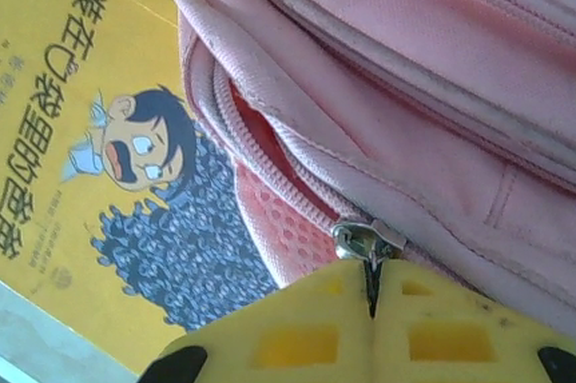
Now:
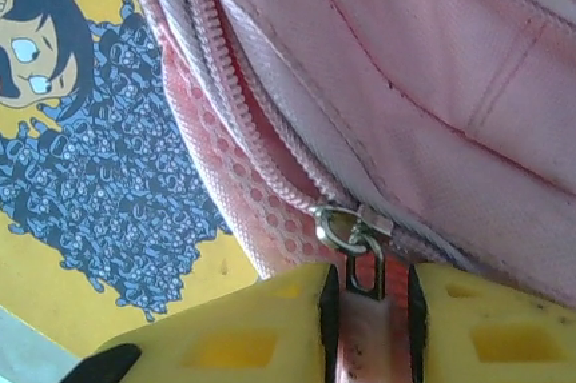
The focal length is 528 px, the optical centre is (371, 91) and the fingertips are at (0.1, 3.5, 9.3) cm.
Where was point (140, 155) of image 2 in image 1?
[232, 226]
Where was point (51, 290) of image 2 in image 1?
[155, 343]
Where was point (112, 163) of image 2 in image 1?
[209, 234]
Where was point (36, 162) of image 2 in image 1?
[148, 234]
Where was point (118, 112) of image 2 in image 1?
[214, 192]
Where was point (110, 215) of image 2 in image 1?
[206, 277]
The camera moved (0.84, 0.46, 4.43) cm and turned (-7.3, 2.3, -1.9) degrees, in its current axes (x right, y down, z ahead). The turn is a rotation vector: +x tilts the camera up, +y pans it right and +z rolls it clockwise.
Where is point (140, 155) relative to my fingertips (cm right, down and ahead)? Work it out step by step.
Match in image 1: (232, 226)
Lens distortion: small
Corrected for the turn = (232, 226) rotated by (7.3, -2.3, 1.9) degrees = (209, 152)
Disparity in x = 209 − 140 = 69 px
Pixels from centre = 209 − 371 = -162 px
Depth = (focal length × move right − pixels from centre × move ahead) ÷ disparity = (528 × 0.84 − (-162) × 4.43) ÷ 69 = (443.52 − (-717.66)) ÷ 69 = 1161.18 ÷ 69 = 16.8 cm
Right of the camera = (x − centre x) × depth ÷ focal length = (140 − 371) × 16.8 ÷ 528 = -7.4 cm
Down from the camera = (y − centre y) × depth ÷ focal length = (155 − 91) × 16.8 ÷ 528 = 2.0 cm
From the fingertips = (right, down, depth) − fingertips = (-7.4, 2.0, 16.8) − (0.1, 3.5, 9.3) = (-7.5, -1.5, 7.5) cm
Between the fingers? no
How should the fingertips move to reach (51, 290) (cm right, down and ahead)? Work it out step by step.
Match in image 1: (155, 343)
Lens distortion: small
Corrected for the turn = (155, 343) rotated by (7.3, -2.3, 1.9) degrees = (134, 261)
Disparity in x = 134 − 51 = 83 px
Pixels from centre = 134 − 371 = -237 px
Depth = (focal length × move right − pixels from centre × move ahead) ÷ disparity = (528 × 0.84 − (-237) × 4.43) ÷ 83 = (443.52 − (-1049.91)) ÷ 83 = 1493.43 ÷ 83 = 18.0 cm
Right of the camera ≈ -11.1 cm
Down from the camera ≈ 6.9 cm
From the fingertips = (right, down, depth) − fingertips = (-11.1, 6.9, 18.0) − (0.1, 3.5, 9.3) = (-11.2, 3.4, 8.7) cm
Between the fingers? no
